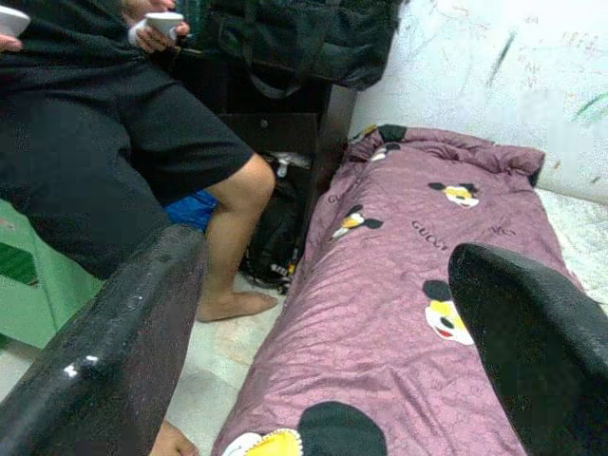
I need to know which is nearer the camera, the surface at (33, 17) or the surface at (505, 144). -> the surface at (33, 17)
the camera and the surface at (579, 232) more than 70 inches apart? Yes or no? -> no
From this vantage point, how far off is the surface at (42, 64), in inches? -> 22.0 inches
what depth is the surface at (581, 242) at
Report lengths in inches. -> 37.2 inches
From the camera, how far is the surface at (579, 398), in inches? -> 2.3 inches
